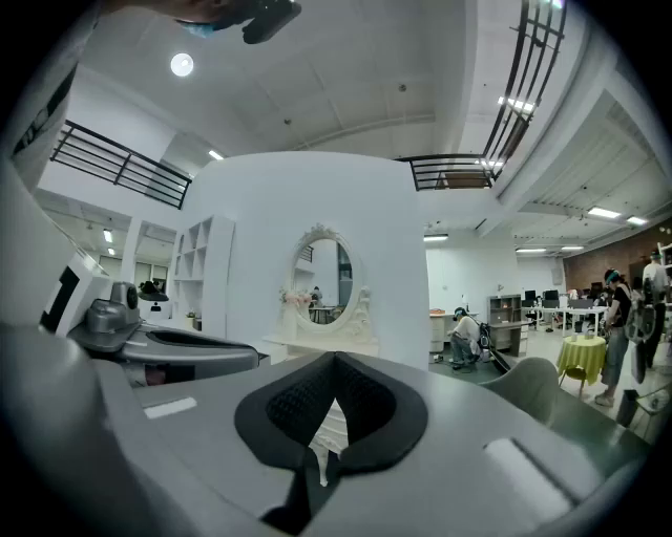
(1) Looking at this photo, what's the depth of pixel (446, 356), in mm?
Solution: 2354 mm.
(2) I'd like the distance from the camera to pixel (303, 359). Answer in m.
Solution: 0.09 m.
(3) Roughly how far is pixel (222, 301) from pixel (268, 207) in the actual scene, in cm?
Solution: 102 cm.
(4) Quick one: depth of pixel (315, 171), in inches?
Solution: 49 in.
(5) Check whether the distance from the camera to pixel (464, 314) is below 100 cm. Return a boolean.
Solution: False
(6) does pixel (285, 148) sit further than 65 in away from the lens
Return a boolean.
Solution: True
